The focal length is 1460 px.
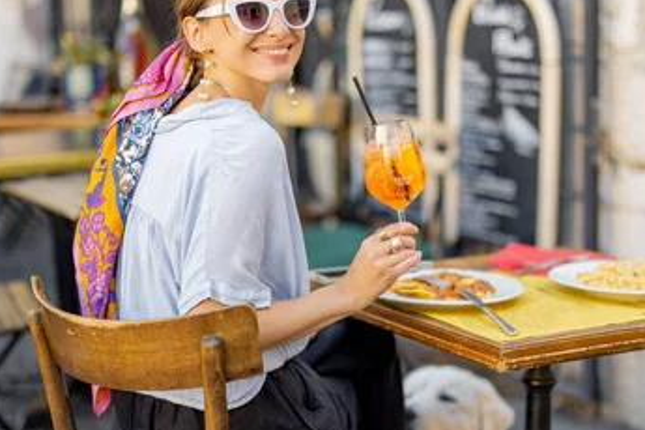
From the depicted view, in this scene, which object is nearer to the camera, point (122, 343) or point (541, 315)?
point (122, 343)

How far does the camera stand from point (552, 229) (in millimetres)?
5657

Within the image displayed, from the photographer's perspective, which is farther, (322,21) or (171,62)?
(322,21)

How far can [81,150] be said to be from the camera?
597 centimetres

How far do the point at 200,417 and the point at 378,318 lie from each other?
49cm

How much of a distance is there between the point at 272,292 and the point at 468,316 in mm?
455

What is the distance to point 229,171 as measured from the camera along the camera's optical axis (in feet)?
9.26

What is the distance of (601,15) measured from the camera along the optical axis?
5420 millimetres

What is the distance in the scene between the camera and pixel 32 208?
7.92 meters

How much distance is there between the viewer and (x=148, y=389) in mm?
2695

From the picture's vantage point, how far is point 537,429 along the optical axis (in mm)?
3452

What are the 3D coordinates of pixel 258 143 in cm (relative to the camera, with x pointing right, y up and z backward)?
(-12, 14, -286)

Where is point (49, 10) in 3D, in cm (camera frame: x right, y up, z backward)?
(-210, 157, -1132)

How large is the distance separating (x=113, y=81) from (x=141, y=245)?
4.15 metres

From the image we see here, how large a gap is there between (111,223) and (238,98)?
14.9 inches

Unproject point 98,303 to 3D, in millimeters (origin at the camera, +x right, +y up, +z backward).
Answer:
(-469, -186, -3061)

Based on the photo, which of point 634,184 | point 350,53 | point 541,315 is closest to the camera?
point 541,315

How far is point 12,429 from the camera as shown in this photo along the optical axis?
5632 millimetres

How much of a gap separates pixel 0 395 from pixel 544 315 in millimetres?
3550

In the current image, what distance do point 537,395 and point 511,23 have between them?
106 inches

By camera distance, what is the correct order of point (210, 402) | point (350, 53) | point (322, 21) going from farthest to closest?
point (322, 21)
point (350, 53)
point (210, 402)

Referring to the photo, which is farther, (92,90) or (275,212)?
(92,90)

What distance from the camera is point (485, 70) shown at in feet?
19.7
